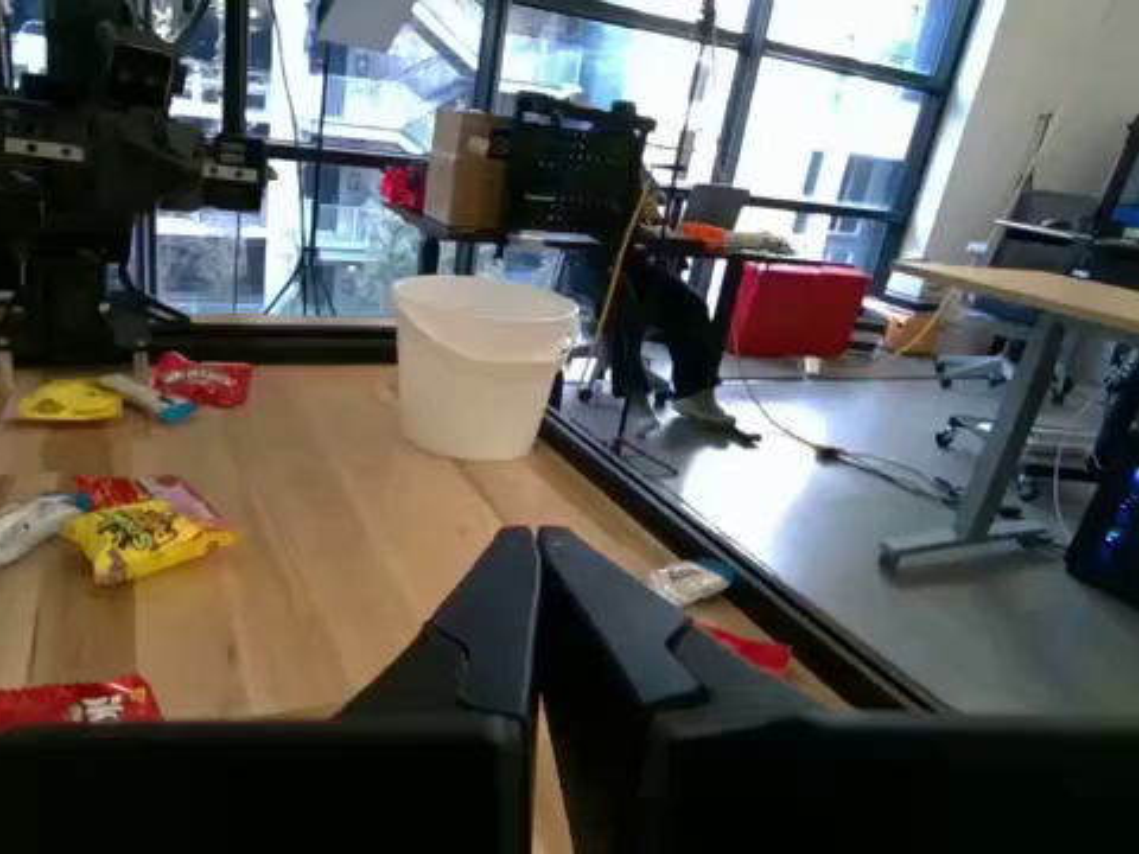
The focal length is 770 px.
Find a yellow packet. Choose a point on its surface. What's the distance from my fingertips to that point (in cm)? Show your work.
Where the fingertips would meet: at (546, 559), depth ≈ 10.9 cm
Yellow packet: at (136, 537), depth ≈ 39.2 cm
Ahead = object depth − fingertip depth = 39.2 − 10.9 = 28.3 cm
Right of the fingertips ≈ -18.1 cm
Down from the fingertips ≈ 3.7 cm
Distance = √(ahead² + right² + down²) = √(28.3² + (-18.1)² + 3.7²) = 33.8 cm
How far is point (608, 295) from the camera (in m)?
2.593
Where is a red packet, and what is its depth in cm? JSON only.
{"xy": [115, 700], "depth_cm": 30.0}
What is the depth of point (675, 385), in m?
3.337
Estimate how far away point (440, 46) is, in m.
3.514
